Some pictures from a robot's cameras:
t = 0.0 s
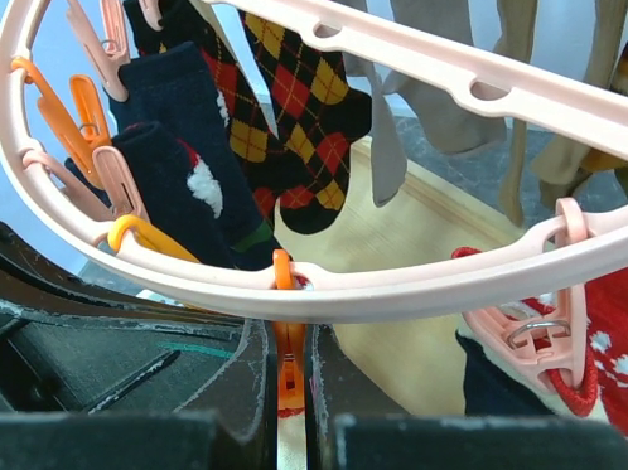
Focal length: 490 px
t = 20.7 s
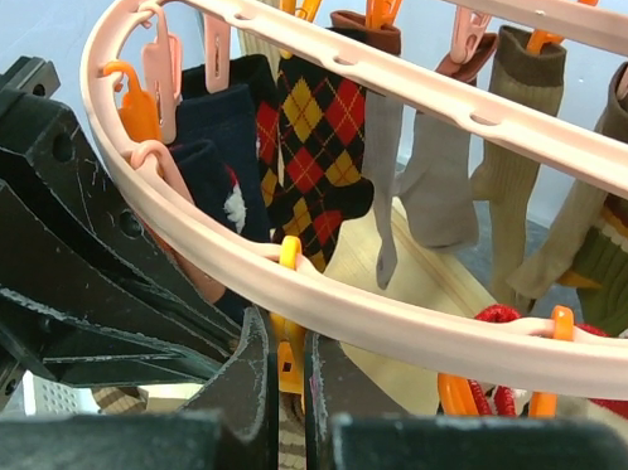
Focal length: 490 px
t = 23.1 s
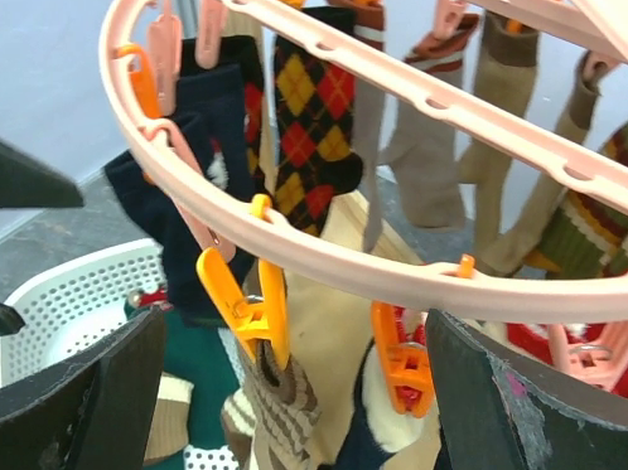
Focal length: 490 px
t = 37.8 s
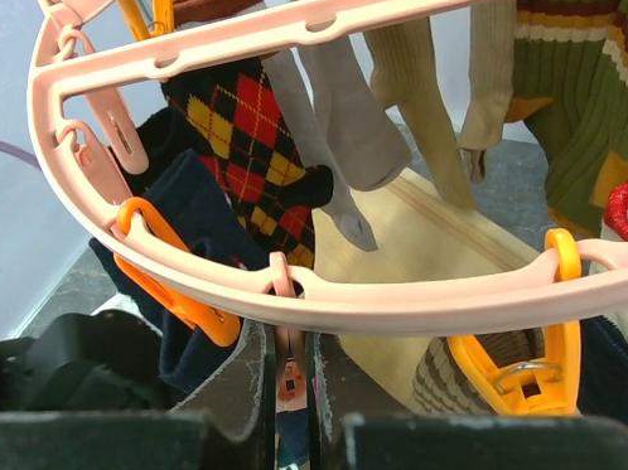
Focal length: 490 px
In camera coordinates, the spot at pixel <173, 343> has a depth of 8 inches.
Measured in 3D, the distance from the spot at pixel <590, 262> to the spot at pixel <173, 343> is 6 inches.
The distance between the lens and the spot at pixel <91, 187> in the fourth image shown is 6 inches.
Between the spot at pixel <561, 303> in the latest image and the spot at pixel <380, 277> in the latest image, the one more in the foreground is the spot at pixel <561, 303> in the latest image.
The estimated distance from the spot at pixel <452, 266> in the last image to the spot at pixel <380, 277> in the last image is 3 inches.
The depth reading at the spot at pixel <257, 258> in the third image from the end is 5 inches.
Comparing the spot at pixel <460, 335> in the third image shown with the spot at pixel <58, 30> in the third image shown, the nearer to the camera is the spot at pixel <460, 335> in the third image shown.
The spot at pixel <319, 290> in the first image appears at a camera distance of 5 inches.
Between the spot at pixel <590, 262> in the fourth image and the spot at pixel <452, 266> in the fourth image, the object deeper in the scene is the spot at pixel <452, 266> in the fourth image.
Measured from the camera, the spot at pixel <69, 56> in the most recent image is 9 inches away.
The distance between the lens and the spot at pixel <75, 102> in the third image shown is 31 inches.
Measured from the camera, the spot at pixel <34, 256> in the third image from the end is 5 inches away.
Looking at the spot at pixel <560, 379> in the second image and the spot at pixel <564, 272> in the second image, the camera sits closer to the spot at pixel <560, 379> in the second image.
